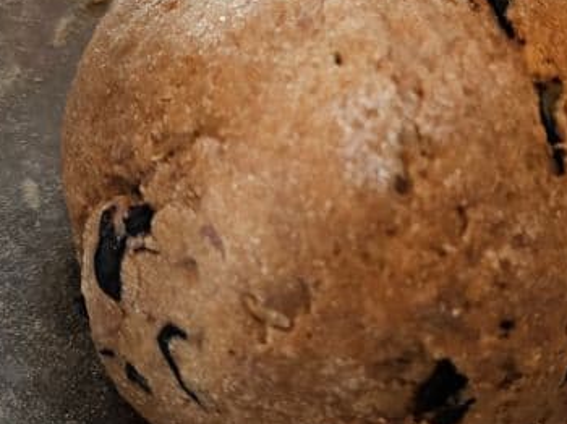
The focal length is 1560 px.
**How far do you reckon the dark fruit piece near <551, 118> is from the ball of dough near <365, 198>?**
4.8 centimetres.

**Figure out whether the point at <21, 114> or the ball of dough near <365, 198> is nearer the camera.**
The ball of dough near <365, 198>.

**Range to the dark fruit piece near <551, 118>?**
34.0 centimetres.

